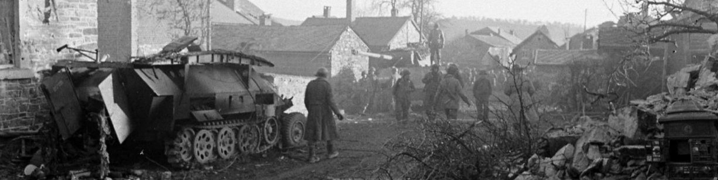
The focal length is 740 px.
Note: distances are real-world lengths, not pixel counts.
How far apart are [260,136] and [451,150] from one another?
5.99 meters

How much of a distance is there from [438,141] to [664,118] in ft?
8.74

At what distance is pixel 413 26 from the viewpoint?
50.4 m

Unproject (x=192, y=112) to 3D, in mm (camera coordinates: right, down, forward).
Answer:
(-2672, 355, 11844)

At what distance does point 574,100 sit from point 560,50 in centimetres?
1417

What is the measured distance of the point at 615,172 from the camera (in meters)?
7.64

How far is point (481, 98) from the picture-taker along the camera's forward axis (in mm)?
18656

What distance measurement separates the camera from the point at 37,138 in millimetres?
12289

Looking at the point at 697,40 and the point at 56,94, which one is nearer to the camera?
the point at 56,94

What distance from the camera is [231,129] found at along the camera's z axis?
12.9 meters

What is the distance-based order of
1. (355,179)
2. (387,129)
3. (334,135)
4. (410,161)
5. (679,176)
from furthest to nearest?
(387,129)
(334,135)
(355,179)
(410,161)
(679,176)

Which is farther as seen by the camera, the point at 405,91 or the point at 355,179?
the point at 405,91

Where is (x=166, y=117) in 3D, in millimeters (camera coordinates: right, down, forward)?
(-3030, 433, 11625)

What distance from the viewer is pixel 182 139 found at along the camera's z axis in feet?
38.4

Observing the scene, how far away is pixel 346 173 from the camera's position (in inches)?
459

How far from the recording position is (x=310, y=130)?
13688 millimetres

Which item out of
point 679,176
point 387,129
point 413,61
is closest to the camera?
point 679,176

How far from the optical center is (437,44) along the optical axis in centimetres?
3519

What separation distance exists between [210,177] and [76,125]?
2159 mm

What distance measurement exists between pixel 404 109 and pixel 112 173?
403 inches

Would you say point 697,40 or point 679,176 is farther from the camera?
point 697,40

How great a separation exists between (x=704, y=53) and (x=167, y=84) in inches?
581

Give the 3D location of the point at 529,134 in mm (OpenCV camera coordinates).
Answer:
(2140, 557, 9266)
